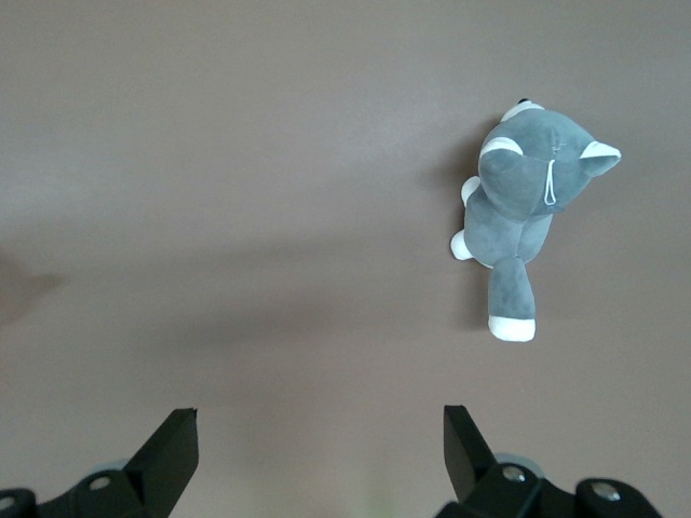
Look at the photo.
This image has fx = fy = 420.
> For alignment with the grey plush cat, what lateral step should the arm take?
Approximately 204 mm right.
> Tell me how far into the scene the grey plush cat sits, measured from the camera.
That's 409 mm.
